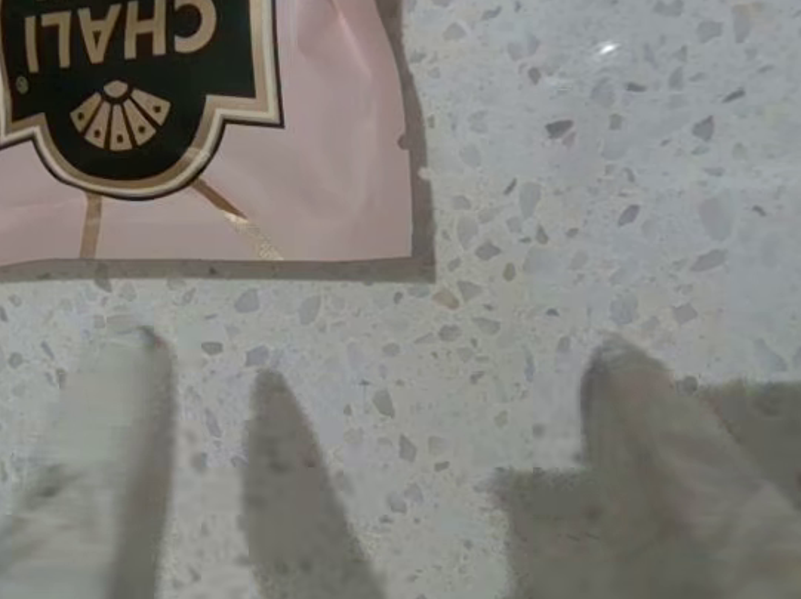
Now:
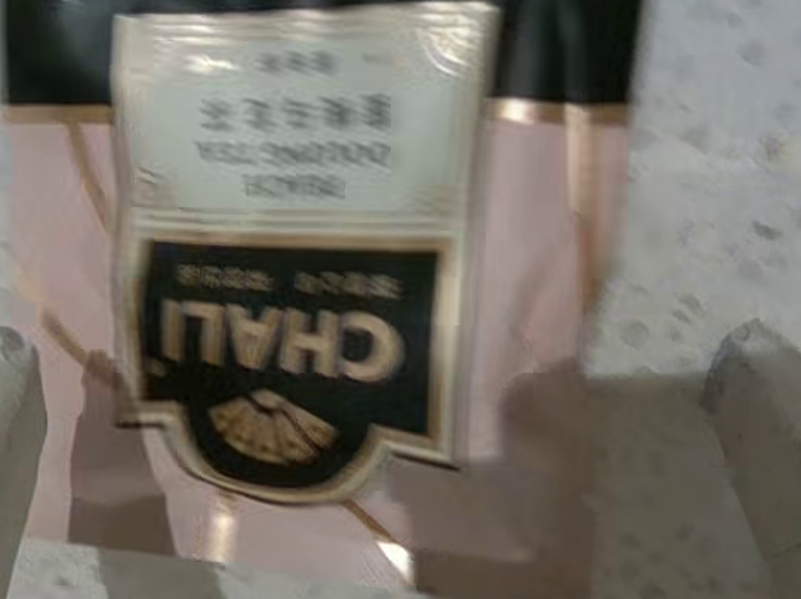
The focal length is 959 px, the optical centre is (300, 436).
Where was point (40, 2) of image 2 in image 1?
out of view
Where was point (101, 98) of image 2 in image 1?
out of view
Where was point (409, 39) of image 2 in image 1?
out of view
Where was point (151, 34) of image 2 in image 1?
out of view
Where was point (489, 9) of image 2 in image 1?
out of view
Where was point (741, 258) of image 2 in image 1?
out of view
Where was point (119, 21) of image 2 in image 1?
out of view
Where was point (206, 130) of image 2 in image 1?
out of view
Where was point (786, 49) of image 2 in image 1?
out of view
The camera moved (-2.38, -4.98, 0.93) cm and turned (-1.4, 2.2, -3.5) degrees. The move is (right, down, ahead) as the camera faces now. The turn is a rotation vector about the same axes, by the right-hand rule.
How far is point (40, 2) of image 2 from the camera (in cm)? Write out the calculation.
Same point in image 1: out of view, so can't triangulate
Depth ~ 11.5 cm
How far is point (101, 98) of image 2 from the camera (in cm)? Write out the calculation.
Same point in image 1: out of view, so can't triangulate
Depth ~ 11.6 cm
